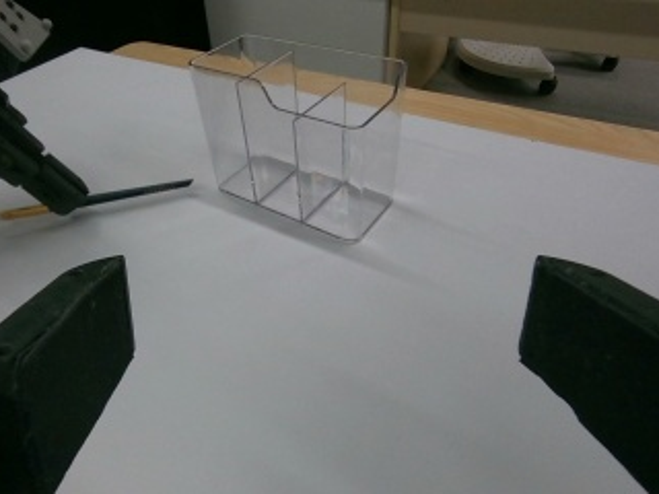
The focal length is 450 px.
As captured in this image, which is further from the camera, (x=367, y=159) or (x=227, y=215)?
(x=227, y=215)

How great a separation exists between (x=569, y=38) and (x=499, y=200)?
1.173 metres

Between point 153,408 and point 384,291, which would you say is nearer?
point 153,408

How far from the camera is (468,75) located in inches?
74.37

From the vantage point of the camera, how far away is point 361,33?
1.461 meters

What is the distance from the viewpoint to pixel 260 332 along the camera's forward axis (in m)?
0.249

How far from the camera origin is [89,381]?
7.1cm

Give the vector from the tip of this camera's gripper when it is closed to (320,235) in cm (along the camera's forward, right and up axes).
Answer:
(19.4, -0.5, 1.4)

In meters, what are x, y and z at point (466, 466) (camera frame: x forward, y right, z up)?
(0.197, 0.058, -0.094)

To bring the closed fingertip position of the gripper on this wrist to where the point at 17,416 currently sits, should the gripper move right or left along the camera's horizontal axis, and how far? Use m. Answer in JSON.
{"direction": "left", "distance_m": 0.039}

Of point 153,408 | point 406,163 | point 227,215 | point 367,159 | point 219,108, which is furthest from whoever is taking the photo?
point 406,163

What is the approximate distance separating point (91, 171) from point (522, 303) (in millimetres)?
348

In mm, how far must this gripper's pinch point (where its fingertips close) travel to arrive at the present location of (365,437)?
125

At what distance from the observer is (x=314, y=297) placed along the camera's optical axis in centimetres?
26.7

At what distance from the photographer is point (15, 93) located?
1.650 ft

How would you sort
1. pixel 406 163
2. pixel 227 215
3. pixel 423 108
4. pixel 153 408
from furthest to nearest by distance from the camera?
pixel 423 108 > pixel 406 163 > pixel 227 215 > pixel 153 408

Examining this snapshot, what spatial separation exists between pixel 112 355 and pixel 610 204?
1.119ft

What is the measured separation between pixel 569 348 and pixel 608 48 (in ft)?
4.677

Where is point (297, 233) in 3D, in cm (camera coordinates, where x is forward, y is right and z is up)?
(31.0, -2.3, 0.9)

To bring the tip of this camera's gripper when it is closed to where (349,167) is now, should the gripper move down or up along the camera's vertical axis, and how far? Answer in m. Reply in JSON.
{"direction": "up", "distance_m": 0.052}

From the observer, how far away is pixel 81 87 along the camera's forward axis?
0.509 m

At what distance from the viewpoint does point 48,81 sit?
52.7cm

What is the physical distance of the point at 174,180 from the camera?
36.1 centimetres

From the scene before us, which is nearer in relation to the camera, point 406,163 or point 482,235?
point 482,235

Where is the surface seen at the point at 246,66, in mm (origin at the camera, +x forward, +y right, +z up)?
(317, -60, 130)

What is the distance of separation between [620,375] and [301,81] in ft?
0.906

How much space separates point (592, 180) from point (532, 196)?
0.168ft
